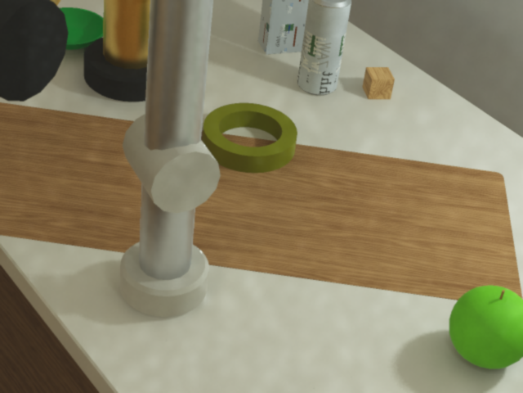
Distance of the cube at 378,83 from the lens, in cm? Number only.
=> 132
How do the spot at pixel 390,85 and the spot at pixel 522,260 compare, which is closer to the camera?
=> spot at pixel 522,260
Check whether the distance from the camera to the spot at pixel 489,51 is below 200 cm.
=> Yes.
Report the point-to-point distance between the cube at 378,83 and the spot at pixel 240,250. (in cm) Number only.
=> 37
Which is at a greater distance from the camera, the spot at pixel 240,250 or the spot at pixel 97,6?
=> spot at pixel 97,6
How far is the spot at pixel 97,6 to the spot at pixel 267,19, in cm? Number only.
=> 26
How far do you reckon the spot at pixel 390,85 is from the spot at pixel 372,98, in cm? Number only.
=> 3
